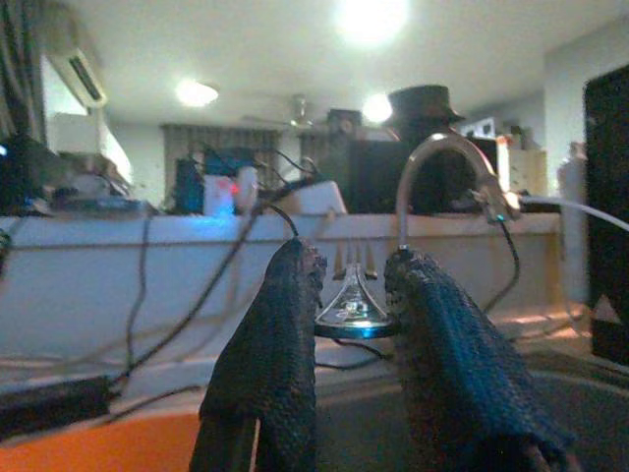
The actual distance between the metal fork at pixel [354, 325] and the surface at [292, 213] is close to 49.1 centimetres.
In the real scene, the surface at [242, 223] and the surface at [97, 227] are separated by 18.0 centimetres, point to point.
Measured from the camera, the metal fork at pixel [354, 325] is 9.1 centimetres away.
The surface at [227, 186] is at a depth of 60.3 centimetres.
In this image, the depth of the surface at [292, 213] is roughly 57.7 centimetres.
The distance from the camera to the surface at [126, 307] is 51.2 centimetres.
